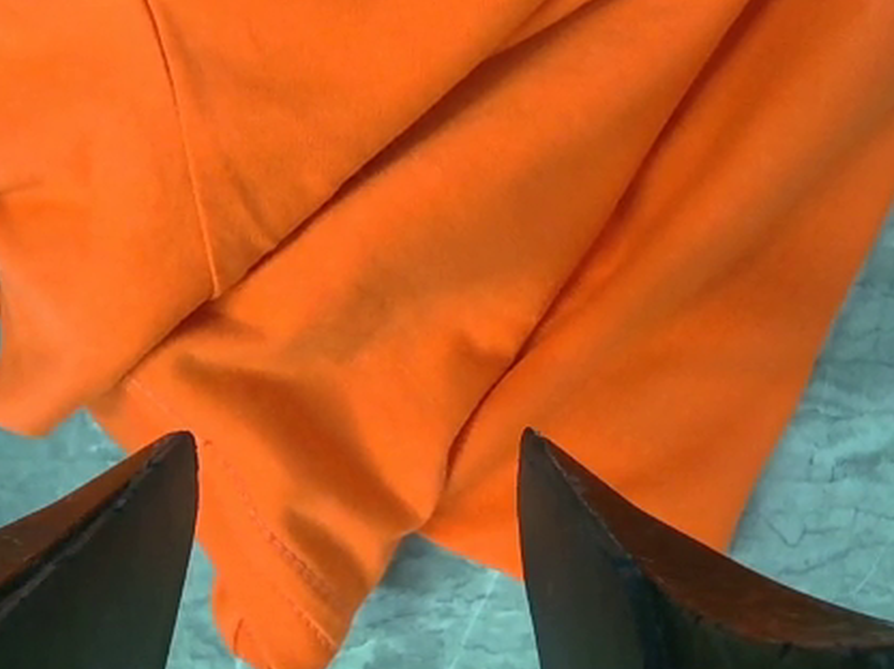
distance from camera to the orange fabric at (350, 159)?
Around 6.7 inches

